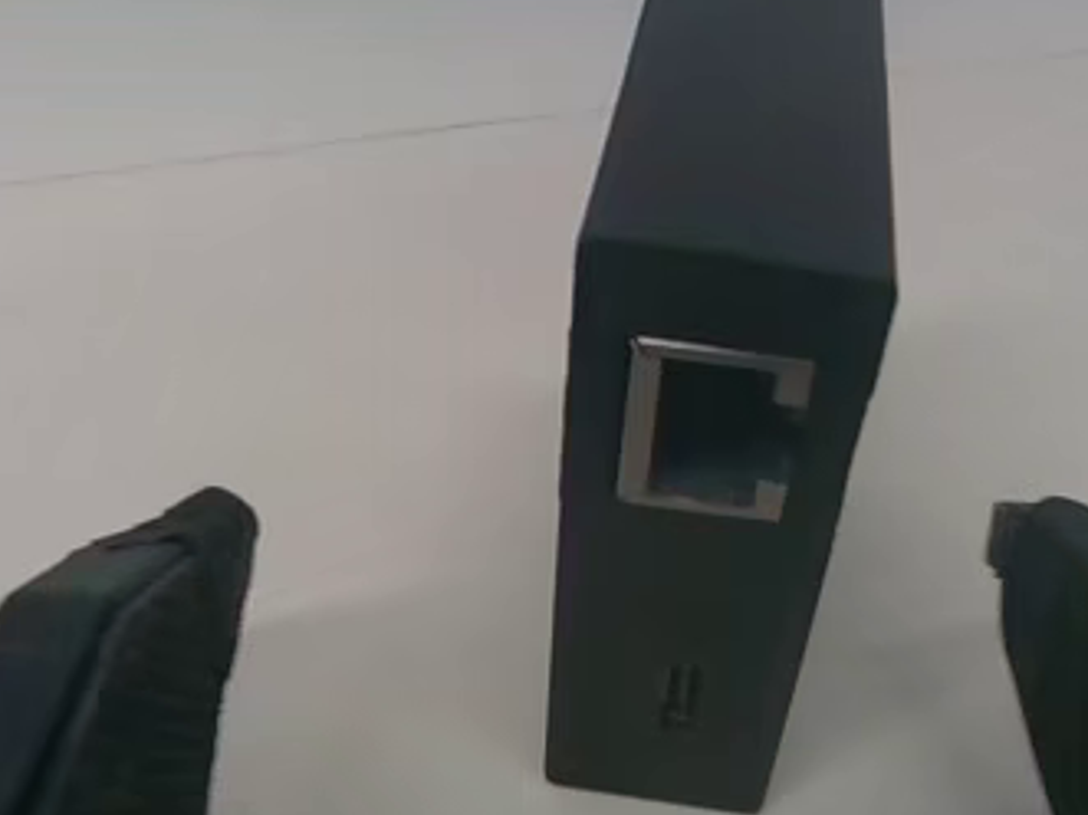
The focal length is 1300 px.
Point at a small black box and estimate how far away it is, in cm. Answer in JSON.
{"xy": [734, 294], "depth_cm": 8.4}
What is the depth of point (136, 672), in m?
0.074
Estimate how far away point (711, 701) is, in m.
0.102
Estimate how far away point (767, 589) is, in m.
0.094
